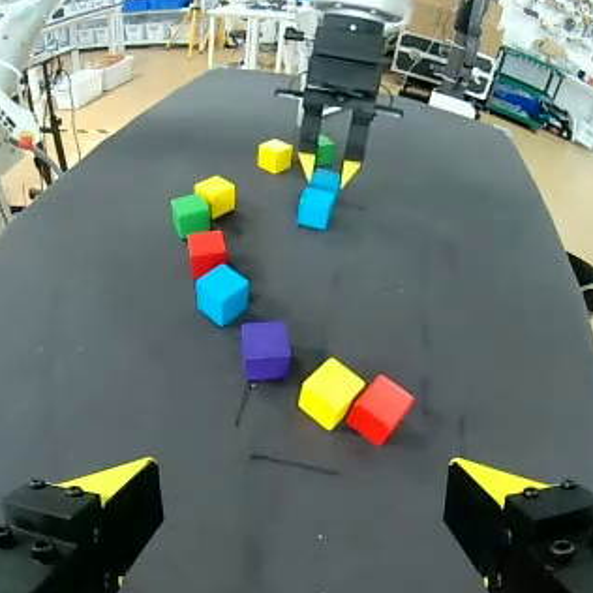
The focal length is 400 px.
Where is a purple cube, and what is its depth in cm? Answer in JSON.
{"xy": [265, 338], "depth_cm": 26.7}
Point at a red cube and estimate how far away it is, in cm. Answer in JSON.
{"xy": [374, 415], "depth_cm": 24.2}
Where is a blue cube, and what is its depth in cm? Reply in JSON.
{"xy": [220, 288], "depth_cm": 29.1}
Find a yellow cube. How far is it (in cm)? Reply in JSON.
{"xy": [329, 391], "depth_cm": 24.8}
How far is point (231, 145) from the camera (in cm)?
49.6
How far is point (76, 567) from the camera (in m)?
0.055
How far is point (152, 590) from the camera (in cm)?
17.9
